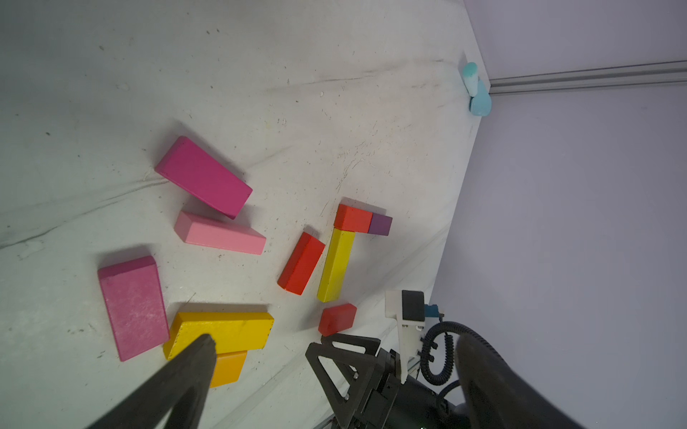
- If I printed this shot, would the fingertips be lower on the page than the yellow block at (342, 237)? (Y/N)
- Y
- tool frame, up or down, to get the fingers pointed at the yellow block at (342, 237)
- Down
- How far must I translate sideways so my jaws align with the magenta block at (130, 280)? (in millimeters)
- Left: 133 mm
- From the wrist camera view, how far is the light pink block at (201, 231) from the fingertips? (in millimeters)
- About 123 mm
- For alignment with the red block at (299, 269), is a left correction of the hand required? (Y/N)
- Y
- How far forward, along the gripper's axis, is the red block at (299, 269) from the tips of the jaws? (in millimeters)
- About 145 mm
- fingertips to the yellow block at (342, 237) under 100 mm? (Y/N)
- N
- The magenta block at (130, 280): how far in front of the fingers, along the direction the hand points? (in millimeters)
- About 57 mm
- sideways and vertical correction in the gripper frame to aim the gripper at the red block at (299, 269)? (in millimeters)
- Left: 42 mm, down: 82 mm
